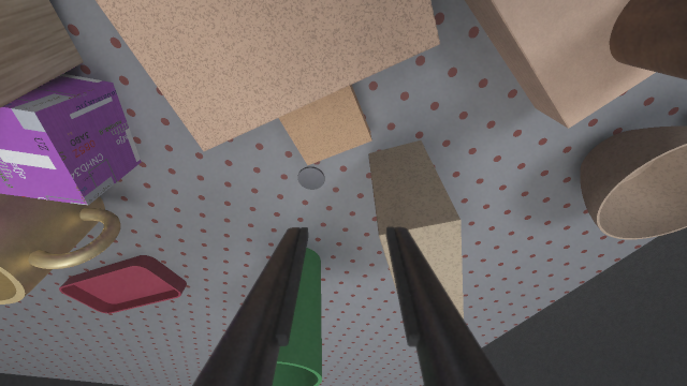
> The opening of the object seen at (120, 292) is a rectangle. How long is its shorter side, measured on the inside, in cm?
About 5.9 cm.
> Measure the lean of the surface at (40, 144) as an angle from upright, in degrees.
About 90°.
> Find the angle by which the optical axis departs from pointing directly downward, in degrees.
About 38°.
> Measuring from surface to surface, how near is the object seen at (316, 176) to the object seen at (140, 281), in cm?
About 19.3 cm.
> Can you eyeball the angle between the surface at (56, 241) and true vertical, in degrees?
About 3°.
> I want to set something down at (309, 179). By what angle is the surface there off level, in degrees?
About 0°.
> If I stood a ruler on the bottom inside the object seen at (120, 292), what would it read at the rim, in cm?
About 1.1 cm.
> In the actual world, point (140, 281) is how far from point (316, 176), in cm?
About 25.9 cm.
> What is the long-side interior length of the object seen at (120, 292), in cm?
About 12.5 cm.
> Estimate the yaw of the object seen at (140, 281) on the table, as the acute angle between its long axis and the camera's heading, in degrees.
About 67°.
